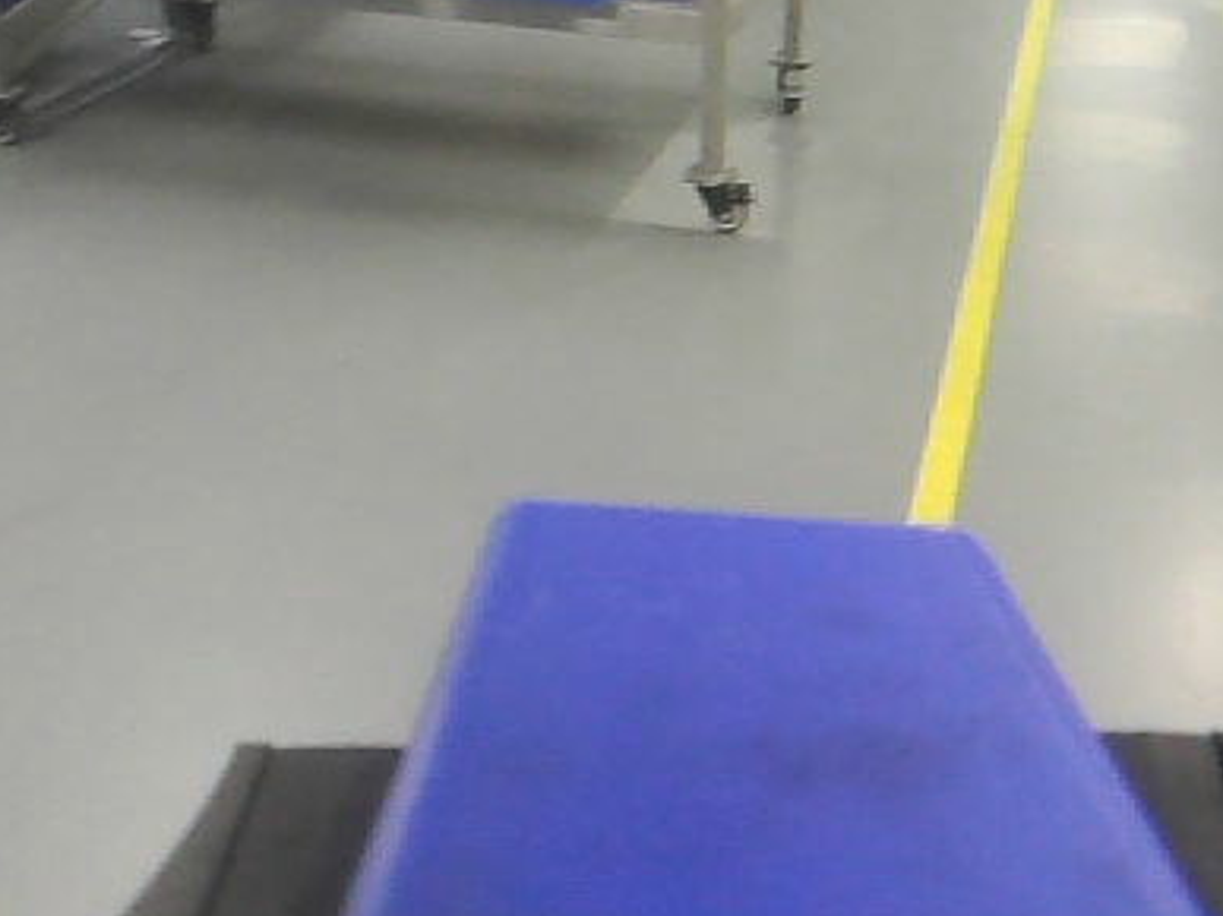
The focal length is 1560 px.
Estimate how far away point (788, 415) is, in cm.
215.2
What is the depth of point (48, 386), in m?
2.156
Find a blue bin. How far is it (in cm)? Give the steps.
Position in the image: (766, 911)
Edges: (361, 867), (1174, 867)
Span in the image = 1174 − 361 = 813 px
Physical span ≈ 4.0 cm
Distance = focal length × physical span / span in the image = 1560 × 4.0 / 813 = 7.7 cm
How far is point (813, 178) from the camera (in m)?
2.906
